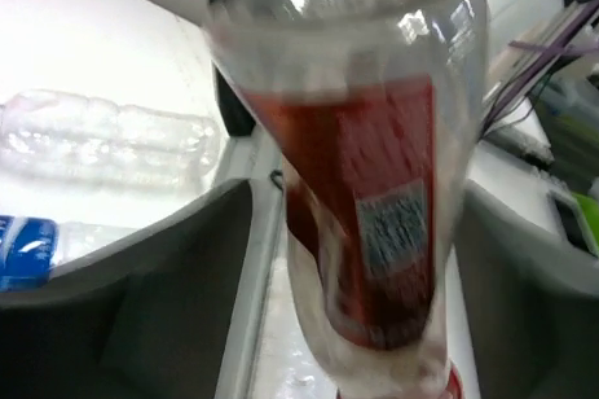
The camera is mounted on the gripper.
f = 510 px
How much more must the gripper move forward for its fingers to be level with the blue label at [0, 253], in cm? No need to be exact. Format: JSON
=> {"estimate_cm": 6}
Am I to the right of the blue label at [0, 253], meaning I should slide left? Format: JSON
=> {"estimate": true}
